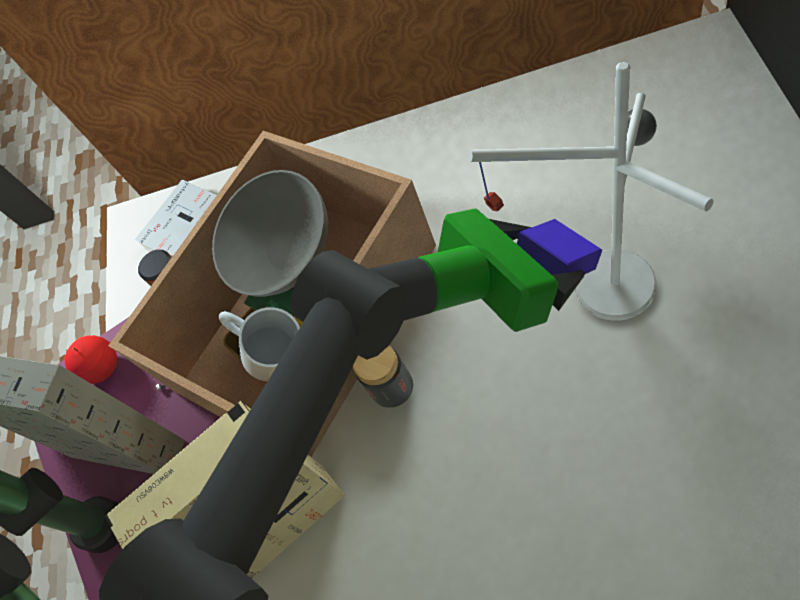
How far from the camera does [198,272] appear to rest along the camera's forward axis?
1.064 meters

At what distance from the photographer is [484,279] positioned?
2.113 ft

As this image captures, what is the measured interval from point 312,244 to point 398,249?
0.391ft

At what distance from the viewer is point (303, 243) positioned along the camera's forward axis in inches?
40.22

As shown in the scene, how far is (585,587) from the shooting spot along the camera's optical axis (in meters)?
0.866

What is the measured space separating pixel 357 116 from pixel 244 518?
3.628 feet

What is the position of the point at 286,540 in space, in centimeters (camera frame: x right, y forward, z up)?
(-14.7, 95.3, -31.2)

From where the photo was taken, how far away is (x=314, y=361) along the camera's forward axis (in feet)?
1.754

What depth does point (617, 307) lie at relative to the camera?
1.002 metres

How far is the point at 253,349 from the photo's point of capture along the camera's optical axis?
38.49 inches

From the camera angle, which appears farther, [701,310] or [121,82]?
[121,82]

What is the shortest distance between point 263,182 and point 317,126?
45.0cm

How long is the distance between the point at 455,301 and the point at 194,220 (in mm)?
722

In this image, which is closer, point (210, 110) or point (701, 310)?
point (701, 310)

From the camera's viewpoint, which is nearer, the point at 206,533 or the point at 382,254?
the point at 206,533

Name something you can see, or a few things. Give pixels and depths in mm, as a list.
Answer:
- jar (385, 378): 943 mm
- box (80, 418): 867 mm

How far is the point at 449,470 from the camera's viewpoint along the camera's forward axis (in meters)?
0.968

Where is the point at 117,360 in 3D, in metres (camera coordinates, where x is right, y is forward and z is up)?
(-0.450, 1.173, -0.096)
